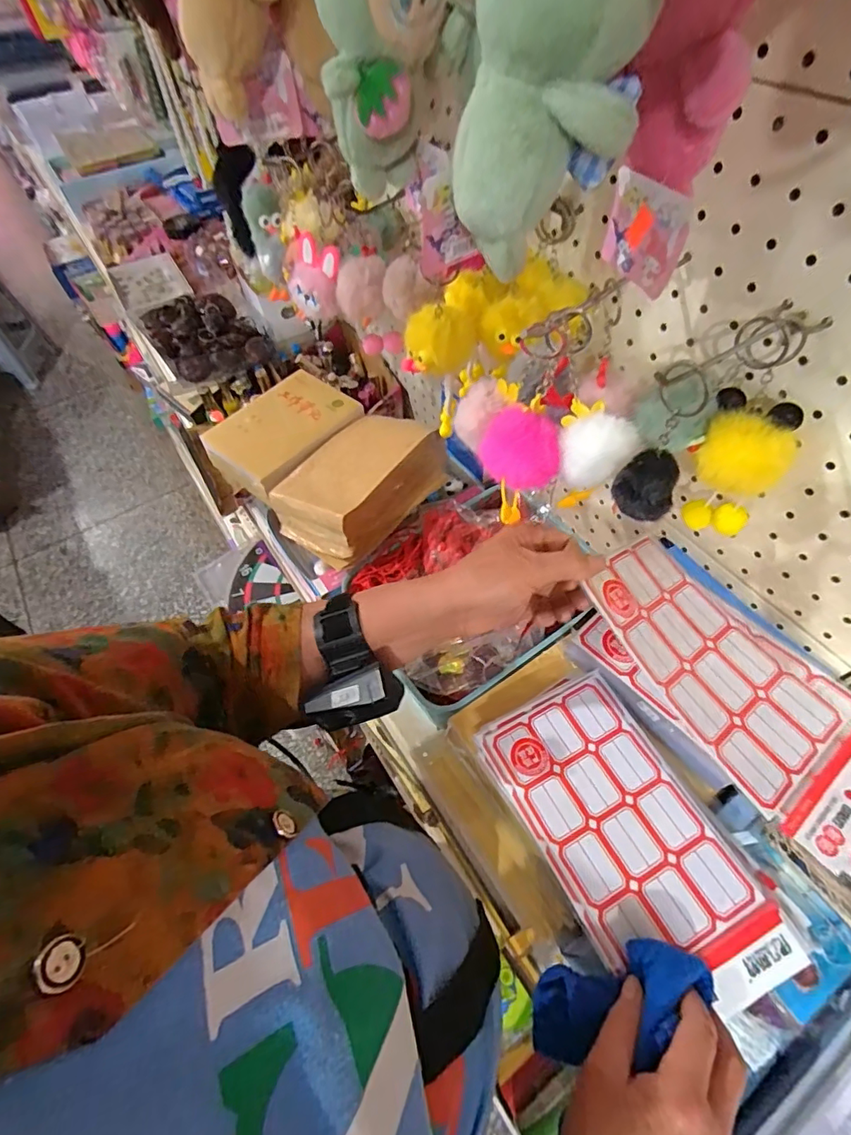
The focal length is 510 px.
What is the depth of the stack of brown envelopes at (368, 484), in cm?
62.0
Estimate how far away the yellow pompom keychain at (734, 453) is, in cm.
36.2
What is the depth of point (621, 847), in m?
0.404
